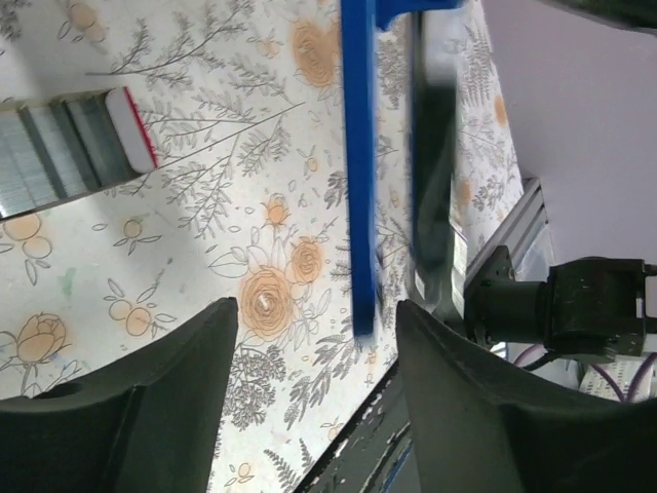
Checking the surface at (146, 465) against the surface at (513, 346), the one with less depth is the surface at (146, 465).
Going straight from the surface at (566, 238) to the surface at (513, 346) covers 0.296 m.
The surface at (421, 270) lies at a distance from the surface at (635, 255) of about 0.662 m.
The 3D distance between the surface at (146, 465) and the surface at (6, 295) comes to 0.127 m.
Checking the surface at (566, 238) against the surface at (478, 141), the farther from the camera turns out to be the surface at (566, 238).
